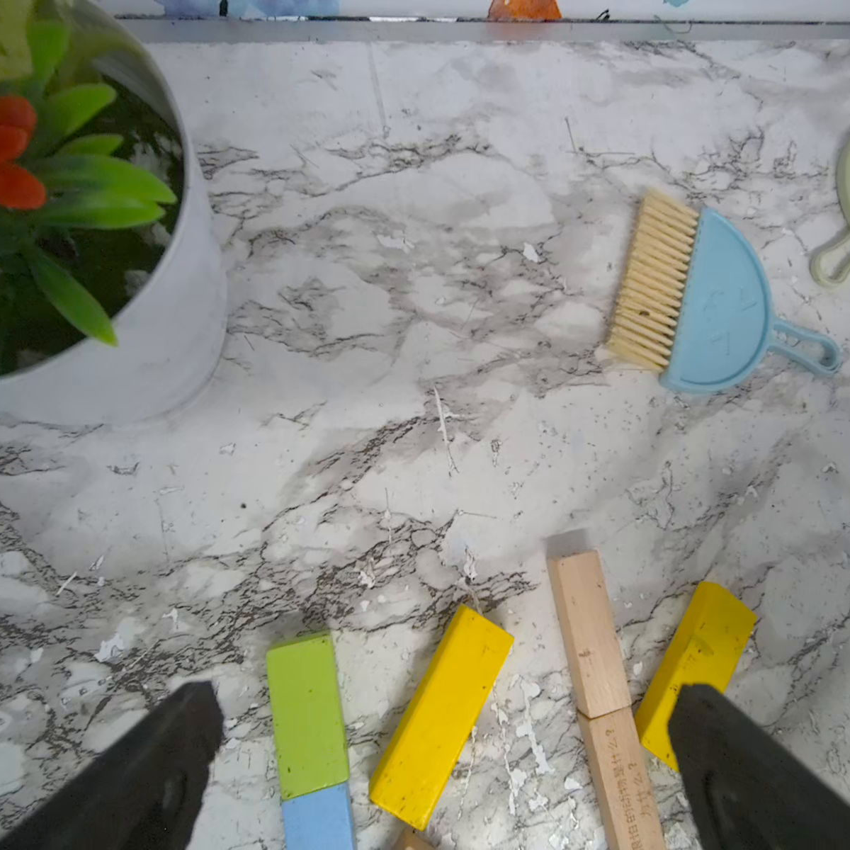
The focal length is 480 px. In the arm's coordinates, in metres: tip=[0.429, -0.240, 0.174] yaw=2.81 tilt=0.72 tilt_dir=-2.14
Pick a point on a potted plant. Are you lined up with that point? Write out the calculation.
Potted plant: at (17, 149)
Where the gripper would land if lowered vertically: (379, 610)
Gap right in the image ≈ -0.091 m
Gap up in the image ≈ 0.106 m
Image right, in the arm's axes = (cos(yaw), sin(yaw)) = (cos(2.81), sin(2.81)) = (-0.946, 0.326)
Image up, in the arm's axes = (-sin(yaw), cos(yaw)) = (-0.326, -0.946)
Move = gap right * image right + gap up * image up = -0.091 * (-0.946, 0.326) + 0.106 * (-0.326, -0.946) = (0.052, -0.130) m
Goal = tip + move = (0.429, -0.240) + (0.052, -0.130) = (0.481, -0.370) m
Distance to move = sqrt(0.052^2 + (-0.130)^2) = 0.140 m
Lined up (within 0.02 m)? 0.140 >= 0.02, so no
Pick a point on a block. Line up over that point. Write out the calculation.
Block: at (423, 751)
Where the gripper would land if lowered vertically: (379, 610)
Gap right in the image ≈ 0.021 m
Gap up in the image ≈ -0.058 m
Image right, in the arm's axes = (cos(yaw), sin(yaw)) = (cos(2.81), sin(2.81)) = (-0.946, 0.326)
Image up, in the arm's axes = (-sin(yaw), cos(yaw)) = (-0.326, -0.946)
Move = gap right * image right + gap up * image up = 0.021 * (-0.946, 0.326) + (-0.058) * (-0.326, -0.946) = (-0.001, 0.062) m
Goal = tip + move = (0.429, -0.240) + (-0.001, 0.062) = (0.428, -0.178) m
Distance to move = sqrt((-0.001)^2 + 0.062^2) = 0.062 m
Lined up before the move (within 0.02 m)? 0.062 >= 0.02, so no
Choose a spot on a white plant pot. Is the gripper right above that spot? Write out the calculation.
White plant pot: at (97, 384)
Where the gripper would land if lowered vertically: (379, 610)
Gap right in the image ≈ -0.099 m
Gap up in the image ≈ 0.077 m
Image right, in the arm's axes = (cos(yaw), sin(yaw)) = (cos(2.81), sin(2.81)) = (-0.946, 0.326)
Image up, in the arm's axes = (-sin(yaw), cos(yaw)) = (-0.326, -0.946)
Move = gap right * image right + gap up * image up = -0.099 * (-0.946, 0.326) + 0.077 * (-0.326, -0.946) = (0.069, -0.105) m
Goal = tip + move = (0.429, -0.240) + (0.069, -0.105) = (0.498, -0.345) m
Distance to move = sqrt(0.069^2 + (-0.105)^2) = 0.126 m
Lined up (within 0.02 m)? 0.126 >= 0.02, so no
